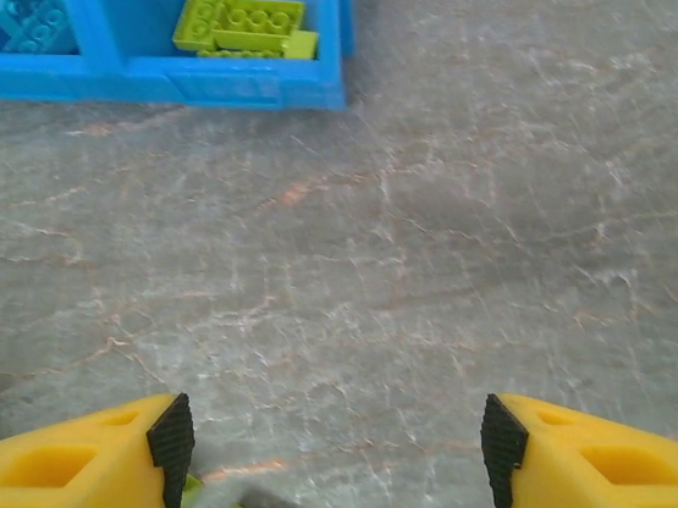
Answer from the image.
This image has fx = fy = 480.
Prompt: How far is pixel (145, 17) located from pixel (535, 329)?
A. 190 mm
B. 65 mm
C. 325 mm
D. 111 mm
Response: C. 325 mm

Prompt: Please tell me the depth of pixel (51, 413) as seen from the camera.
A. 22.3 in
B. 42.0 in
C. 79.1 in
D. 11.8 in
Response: D. 11.8 in

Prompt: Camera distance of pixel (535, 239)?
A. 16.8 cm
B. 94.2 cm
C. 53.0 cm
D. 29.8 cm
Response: D. 29.8 cm

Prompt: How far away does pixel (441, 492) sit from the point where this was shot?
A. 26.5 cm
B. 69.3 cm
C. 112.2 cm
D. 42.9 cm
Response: A. 26.5 cm

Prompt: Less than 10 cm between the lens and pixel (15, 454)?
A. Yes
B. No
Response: A. Yes

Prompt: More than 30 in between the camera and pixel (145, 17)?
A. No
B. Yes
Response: A. No

